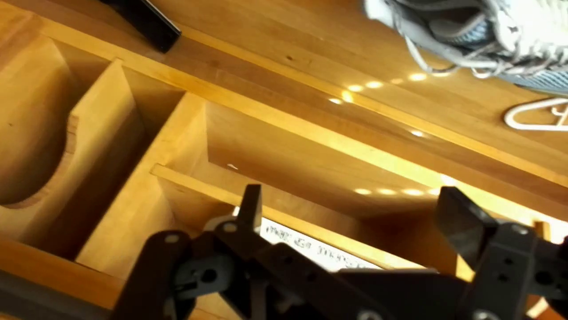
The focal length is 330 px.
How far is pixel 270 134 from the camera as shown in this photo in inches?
12.25

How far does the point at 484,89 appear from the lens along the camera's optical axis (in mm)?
385

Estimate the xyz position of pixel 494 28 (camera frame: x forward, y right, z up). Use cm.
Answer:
(21.4, 13.7, 8.7)

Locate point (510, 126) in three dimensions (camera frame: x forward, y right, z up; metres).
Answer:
(0.421, 0.290, 0.044)

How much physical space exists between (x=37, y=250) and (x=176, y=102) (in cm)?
16.2

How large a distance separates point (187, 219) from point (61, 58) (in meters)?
0.20

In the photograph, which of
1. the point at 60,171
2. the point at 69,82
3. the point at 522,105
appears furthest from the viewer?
the point at 522,105

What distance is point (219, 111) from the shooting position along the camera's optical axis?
1.001ft

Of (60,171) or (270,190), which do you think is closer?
(60,171)

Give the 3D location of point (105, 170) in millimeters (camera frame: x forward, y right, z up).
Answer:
(338, -188, -10)

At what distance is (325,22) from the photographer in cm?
37.8

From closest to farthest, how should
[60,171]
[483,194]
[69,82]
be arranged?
[60,171]
[483,194]
[69,82]

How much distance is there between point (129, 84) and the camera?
31.4 centimetres

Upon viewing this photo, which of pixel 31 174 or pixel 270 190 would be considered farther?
pixel 270 190

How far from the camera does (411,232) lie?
1.225 ft

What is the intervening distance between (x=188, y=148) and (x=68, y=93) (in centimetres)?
14.6

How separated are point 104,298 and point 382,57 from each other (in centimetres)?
36.8

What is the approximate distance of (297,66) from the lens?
17.89 inches

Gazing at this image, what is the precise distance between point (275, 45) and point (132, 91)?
0.645ft

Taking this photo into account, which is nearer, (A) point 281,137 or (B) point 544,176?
(A) point 281,137

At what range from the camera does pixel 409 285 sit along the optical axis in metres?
0.09

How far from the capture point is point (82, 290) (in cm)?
21.3

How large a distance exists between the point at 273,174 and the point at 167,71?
0.534ft
